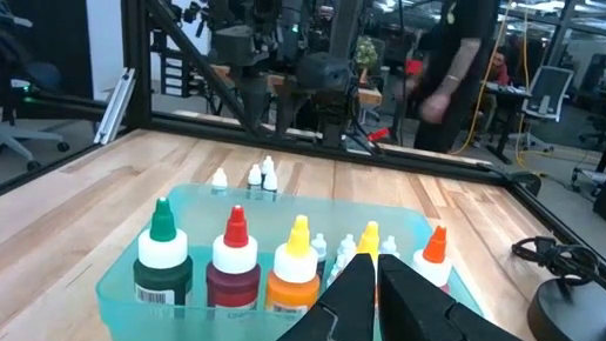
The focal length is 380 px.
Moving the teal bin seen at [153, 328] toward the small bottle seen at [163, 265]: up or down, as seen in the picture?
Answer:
up
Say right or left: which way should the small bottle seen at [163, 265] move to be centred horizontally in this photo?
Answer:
right
